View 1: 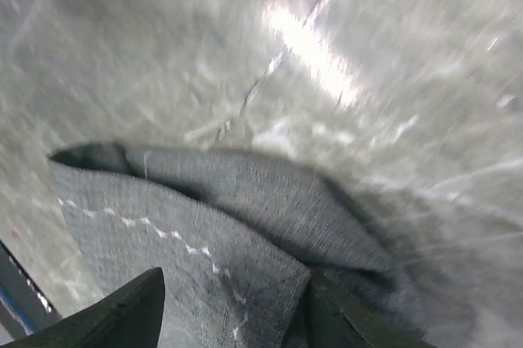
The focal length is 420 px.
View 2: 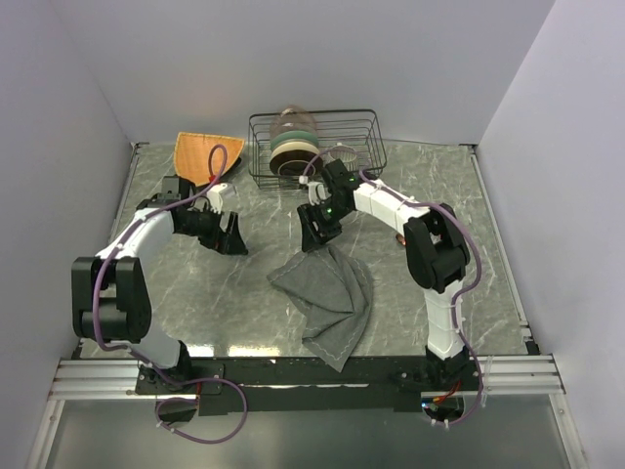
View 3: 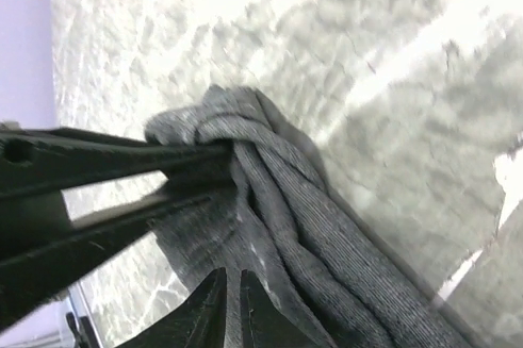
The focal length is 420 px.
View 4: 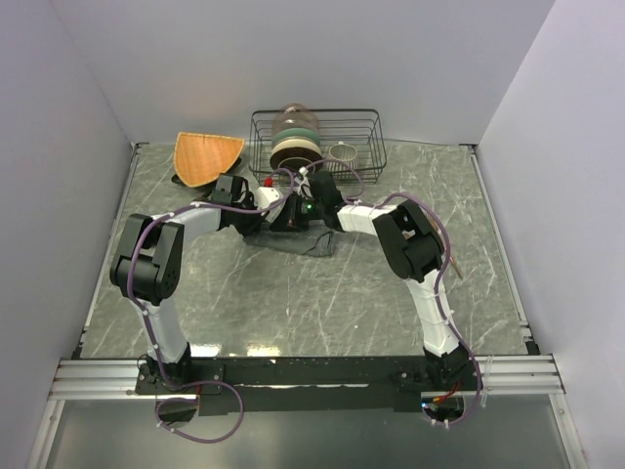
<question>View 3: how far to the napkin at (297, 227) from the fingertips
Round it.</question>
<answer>3 centimeters</answer>
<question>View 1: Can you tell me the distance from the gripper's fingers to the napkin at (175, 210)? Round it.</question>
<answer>5 centimeters</answer>
